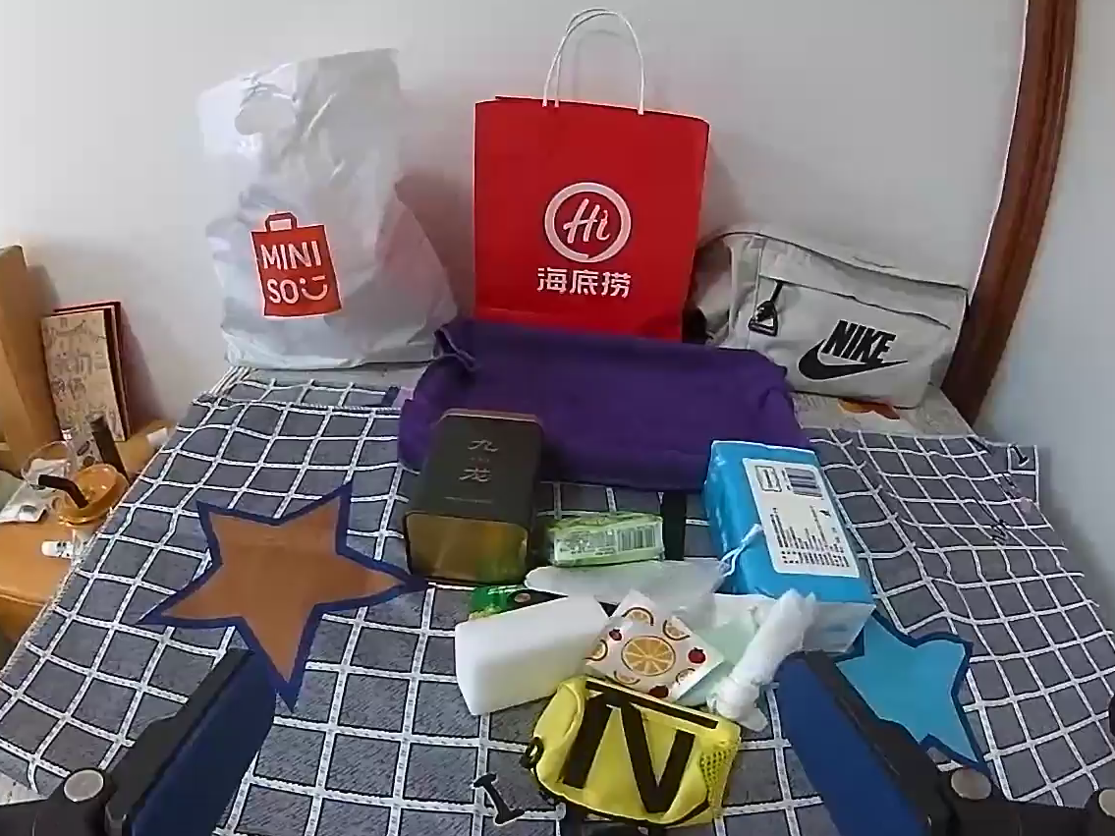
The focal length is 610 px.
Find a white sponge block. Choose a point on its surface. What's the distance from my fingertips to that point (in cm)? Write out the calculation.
Where the fingertips would meet: at (528, 640), depth ≈ 13.1 cm
White sponge block: at (514, 658), depth ≈ 29.9 cm
Ahead = object depth - fingertip depth = 29.9 - 13.1 = 16.8 cm
Right of the fingertips ≈ -0.7 cm
Down from the fingertips ≈ 5.5 cm
Total distance = √(ahead² + right² + down²) = √(16.8² + (-0.7)² + 5.5²) = 17.7 cm
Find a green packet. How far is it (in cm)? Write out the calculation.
Location: (600, 538)
Edge pixels: (546, 541), (662, 535)
Span in pixels = √((662 - 546)² + (541 - 535)²) = 116 px
Actual span ≈ 7.7 cm
Depth = focal length · actual span / span in pixels = 610 · 7.7 / 116 = 40.5 cm
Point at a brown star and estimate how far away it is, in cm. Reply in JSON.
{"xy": [273, 574], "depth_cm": 38.9}
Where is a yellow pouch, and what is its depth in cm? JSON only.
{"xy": [612, 752], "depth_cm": 29.1}
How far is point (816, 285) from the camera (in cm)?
57.6
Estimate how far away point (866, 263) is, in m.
0.57
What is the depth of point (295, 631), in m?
0.35
